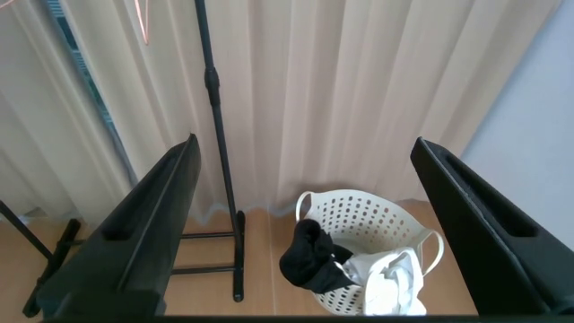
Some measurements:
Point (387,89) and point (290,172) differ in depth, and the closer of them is point (387,89).
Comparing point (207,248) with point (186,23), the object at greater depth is point (207,248).
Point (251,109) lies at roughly 1.085 m from the camera.
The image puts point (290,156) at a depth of 1.197 m.
